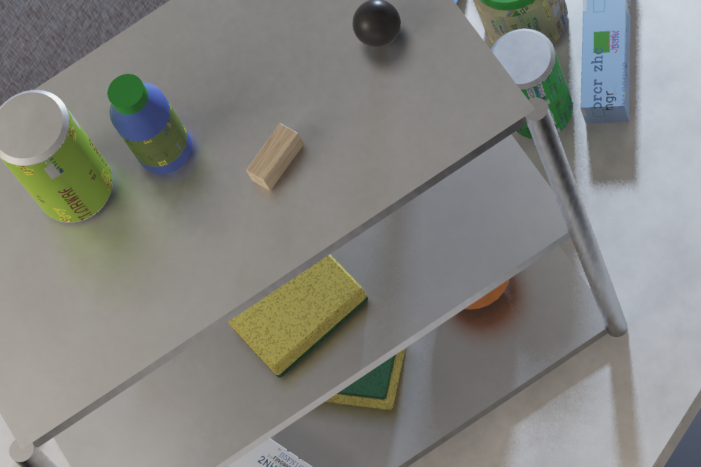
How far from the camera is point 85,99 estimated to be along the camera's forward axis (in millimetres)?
2241

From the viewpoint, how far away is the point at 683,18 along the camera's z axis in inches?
105.96

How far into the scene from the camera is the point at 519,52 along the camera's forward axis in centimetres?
258.0

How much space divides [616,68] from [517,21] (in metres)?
0.109

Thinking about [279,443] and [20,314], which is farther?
[279,443]

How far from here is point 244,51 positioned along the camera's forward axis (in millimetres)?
2224

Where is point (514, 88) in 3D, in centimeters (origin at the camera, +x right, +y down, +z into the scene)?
(13.3, -11.7, 215.3)

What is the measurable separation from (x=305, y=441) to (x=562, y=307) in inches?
11.09

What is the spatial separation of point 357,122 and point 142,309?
23.2 centimetres

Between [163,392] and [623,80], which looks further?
[623,80]

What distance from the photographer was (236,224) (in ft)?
7.092

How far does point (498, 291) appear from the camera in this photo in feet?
8.403

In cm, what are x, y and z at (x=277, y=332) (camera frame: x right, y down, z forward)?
(-6.5, 8.7, 234.9)

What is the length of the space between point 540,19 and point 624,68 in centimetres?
9.7

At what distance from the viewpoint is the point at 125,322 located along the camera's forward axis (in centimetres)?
214.9

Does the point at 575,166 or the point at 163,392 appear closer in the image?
the point at 163,392

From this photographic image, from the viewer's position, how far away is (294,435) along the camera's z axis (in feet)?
8.507
